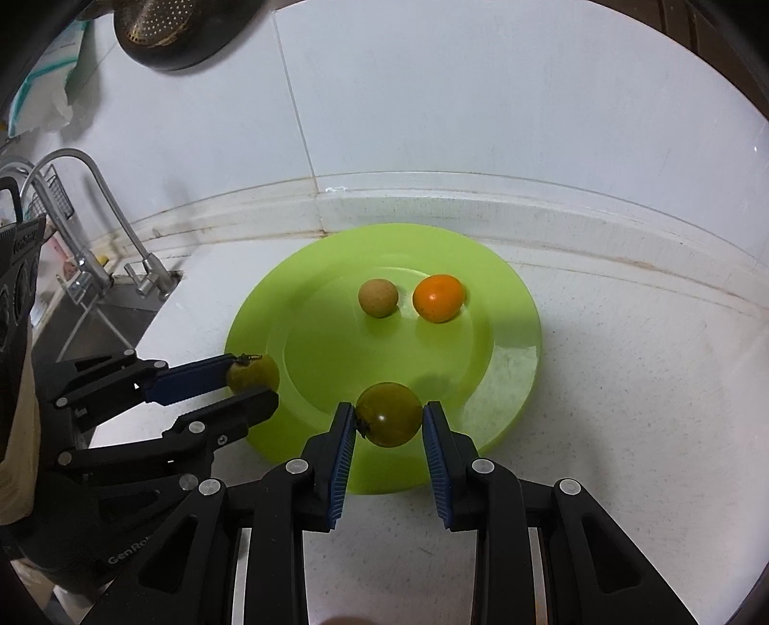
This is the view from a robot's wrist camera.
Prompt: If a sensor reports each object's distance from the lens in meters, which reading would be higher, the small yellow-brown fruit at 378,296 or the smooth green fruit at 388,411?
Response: the small yellow-brown fruit

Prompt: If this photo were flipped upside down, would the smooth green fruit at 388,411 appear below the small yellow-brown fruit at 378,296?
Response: no

